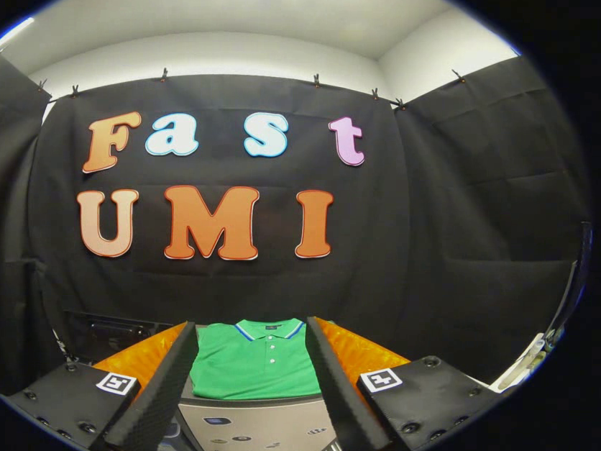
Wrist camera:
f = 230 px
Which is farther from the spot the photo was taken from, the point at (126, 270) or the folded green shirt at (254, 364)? the point at (126, 270)
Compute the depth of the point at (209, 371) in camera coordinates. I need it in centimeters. about 33.3 cm
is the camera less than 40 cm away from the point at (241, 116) no
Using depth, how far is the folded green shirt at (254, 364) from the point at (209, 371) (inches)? about 3.6 in
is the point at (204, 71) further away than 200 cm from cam no
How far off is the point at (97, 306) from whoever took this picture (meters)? about 0.661 m
